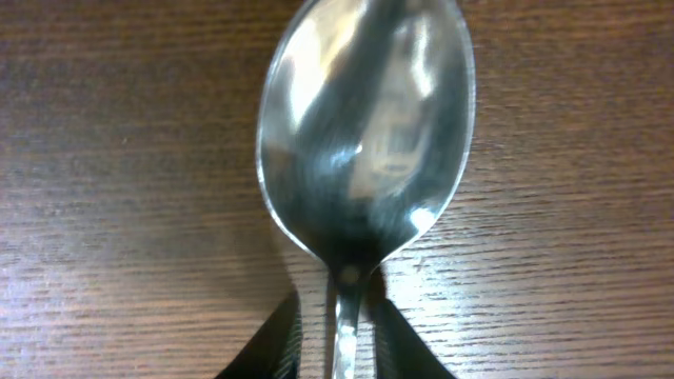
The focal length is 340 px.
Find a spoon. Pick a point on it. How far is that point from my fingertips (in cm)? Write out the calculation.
Where the fingertips would meet: at (333, 313), depth ≈ 9.5 cm
Spoon: at (365, 120), depth ≈ 7.3 cm
Forward = object depth − fingertip depth = 7.3 − 9.5 = -2.2 cm
Right of the fingertips ≈ 0.7 cm
Down from the fingertips ≈ -4.9 cm
Total distance = √(forward² + right² + down²) = √((-2.2)² + 0.7² + (-4.9)²) = 5.4 cm
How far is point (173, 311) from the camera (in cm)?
9.5
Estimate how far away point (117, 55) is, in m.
0.07
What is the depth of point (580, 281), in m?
0.10
